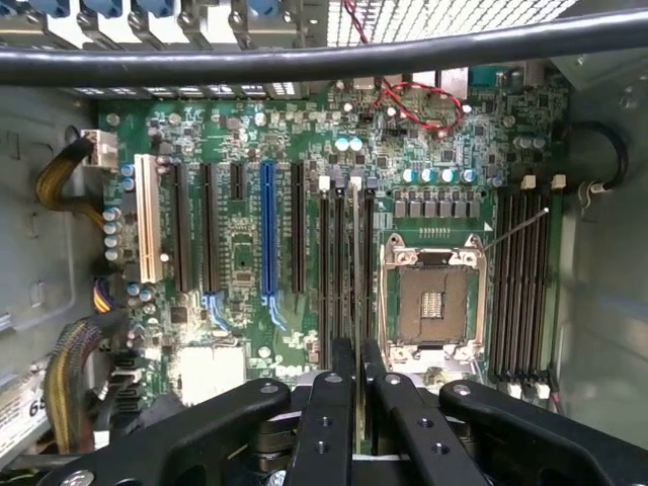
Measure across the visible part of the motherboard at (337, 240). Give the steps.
Actual span ≈ 32.0 cm
Edge pixels: (105, 253), (559, 228)
Apparent span = √((559 − 105)² + (253 − 228)²) = 455 px
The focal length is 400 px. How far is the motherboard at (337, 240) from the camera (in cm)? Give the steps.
Depth = focal length × actual span ÷ apparent span = 400 × 32.0 ÷ 455 = 28.1 cm
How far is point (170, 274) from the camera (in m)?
0.284
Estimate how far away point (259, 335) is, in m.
0.290
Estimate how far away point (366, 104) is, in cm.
26.9
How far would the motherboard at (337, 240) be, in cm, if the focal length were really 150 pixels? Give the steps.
Depth = focal length × actual span ÷ apparent span = 150 × 32.0 ÷ 455 = 10.5 cm
